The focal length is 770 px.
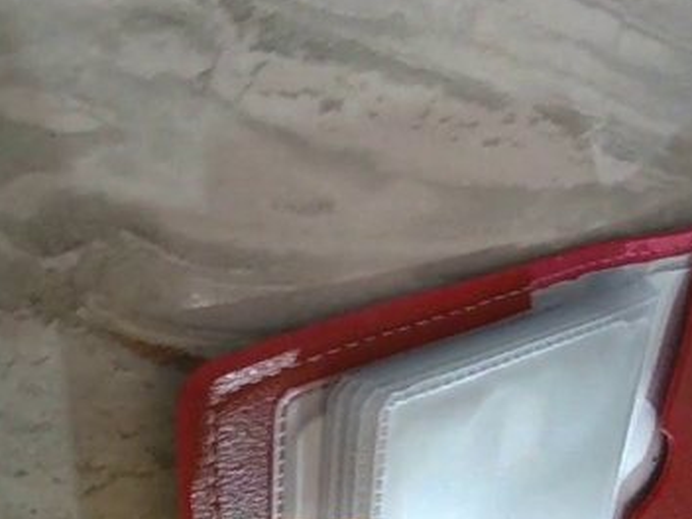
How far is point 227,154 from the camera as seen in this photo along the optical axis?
0.277 ft

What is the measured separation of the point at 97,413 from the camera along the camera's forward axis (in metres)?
0.09

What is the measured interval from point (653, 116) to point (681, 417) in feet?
0.21

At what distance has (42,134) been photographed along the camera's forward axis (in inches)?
2.84

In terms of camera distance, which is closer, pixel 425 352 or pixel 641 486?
pixel 425 352

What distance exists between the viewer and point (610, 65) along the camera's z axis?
11.7 centimetres

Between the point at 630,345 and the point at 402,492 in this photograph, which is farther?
the point at 630,345

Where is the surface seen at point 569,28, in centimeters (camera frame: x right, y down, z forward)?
(3.1, -3.2, 10.9)

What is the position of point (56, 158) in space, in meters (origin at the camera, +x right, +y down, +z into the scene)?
(-0.028, -0.010, 0.074)

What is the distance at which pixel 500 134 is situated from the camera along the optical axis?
10.8cm

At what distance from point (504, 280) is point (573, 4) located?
39 mm

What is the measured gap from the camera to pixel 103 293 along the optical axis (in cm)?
8.2

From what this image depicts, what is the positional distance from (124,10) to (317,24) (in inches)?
0.87

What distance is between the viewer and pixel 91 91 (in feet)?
0.24

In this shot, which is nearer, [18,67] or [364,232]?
[18,67]

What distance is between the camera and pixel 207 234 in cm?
8.7

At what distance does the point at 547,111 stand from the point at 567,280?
0.03 meters

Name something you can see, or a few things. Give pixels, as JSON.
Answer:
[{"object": "clear sleeves", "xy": [514, 431]}]
